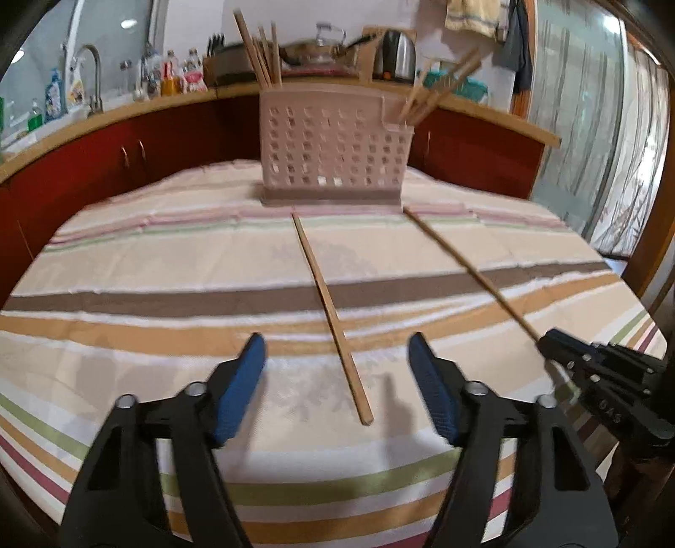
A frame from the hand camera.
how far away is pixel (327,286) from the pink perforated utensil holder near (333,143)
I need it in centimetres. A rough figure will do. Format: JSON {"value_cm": 17}
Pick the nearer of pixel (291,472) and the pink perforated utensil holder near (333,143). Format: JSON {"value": "pixel (291,472)"}
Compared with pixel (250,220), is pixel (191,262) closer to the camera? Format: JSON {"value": true}
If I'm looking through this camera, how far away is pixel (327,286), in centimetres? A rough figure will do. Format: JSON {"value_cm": 20}
